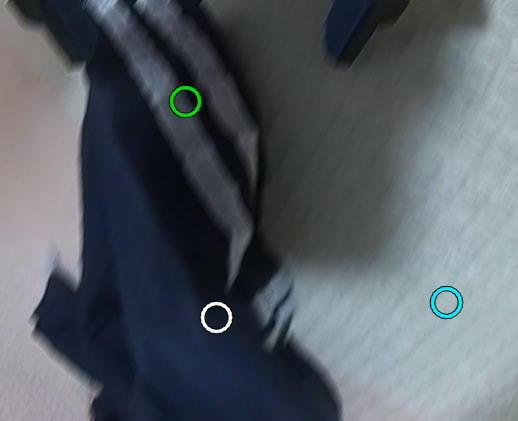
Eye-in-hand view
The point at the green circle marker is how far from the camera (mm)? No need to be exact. 119 millimeters
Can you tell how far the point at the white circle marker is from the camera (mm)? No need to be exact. 121 millimeters
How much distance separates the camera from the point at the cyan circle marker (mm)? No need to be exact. 119 millimeters
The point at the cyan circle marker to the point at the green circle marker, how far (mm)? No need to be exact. 115 millimeters
